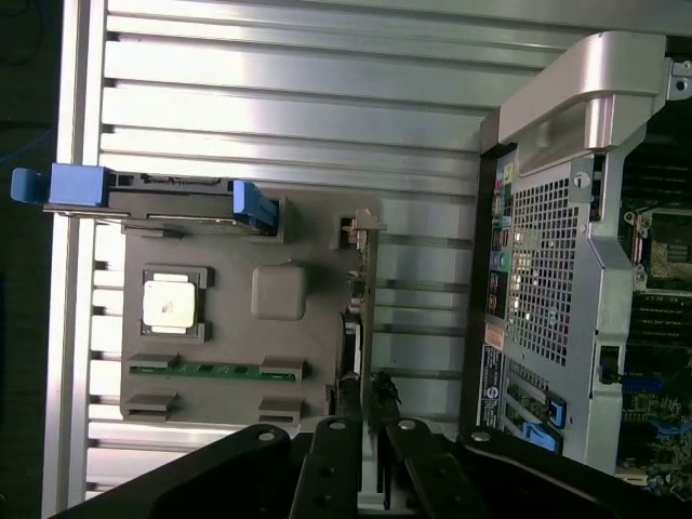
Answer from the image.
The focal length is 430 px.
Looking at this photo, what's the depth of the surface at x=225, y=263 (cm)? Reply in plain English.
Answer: The depth of the surface at x=225, y=263 is 36.7 centimetres.
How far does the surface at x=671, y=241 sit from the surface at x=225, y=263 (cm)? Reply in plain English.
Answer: From the surface at x=225, y=263 to the surface at x=671, y=241 it is 38.7 centimetres.
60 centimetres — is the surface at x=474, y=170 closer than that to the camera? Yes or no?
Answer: Yes.
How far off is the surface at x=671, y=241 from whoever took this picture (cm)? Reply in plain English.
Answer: The surface at x=671, y=241 appears at a camera distance of 36.5 centimetres.
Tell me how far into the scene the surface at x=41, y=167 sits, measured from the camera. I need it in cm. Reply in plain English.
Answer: The depth of the surface at x=41, y=167 is 119.7 centimetres.
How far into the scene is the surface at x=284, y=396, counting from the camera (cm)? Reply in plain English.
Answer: The surface at x=284, y=396 sits 37.3 centimetres from the camera.
